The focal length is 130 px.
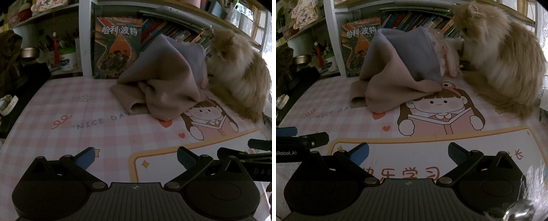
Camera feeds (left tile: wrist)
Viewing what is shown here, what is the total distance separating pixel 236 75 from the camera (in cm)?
32.7

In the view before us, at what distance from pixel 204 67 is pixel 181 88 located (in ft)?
0.767

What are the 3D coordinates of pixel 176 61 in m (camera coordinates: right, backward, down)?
(0.092, -0.264, -0.127)

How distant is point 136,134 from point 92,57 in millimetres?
328

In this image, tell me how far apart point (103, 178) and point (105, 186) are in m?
0.143

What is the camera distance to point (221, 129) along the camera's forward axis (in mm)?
287

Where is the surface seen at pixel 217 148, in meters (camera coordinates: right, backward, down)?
(0.184, -0.240, 0.072)

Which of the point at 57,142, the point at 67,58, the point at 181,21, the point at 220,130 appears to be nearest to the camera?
the point at 57,142

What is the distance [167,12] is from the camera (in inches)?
12.91

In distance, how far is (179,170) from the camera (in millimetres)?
201

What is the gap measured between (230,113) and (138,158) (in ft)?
1.181

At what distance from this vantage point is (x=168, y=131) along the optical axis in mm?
270

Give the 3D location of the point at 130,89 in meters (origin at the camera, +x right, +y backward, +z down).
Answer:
(-0.019, -0.354, -0.080)

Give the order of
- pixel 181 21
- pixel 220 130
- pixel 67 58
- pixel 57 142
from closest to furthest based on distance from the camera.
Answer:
pixel 57 142 < pixel 220 130 < pixel 181 21 < pixel 67 58

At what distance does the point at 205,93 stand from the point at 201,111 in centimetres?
13.2

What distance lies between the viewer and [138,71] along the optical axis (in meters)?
0.333

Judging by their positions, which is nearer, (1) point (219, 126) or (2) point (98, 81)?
(1) point (219, 126)

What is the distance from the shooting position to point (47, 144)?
21.0 centimetres

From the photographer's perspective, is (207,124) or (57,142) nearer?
(57,142)

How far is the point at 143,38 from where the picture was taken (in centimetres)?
44.2

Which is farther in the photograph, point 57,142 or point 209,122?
point 209,122

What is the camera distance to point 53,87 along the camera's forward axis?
0.375 meters

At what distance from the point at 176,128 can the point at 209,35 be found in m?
0.534
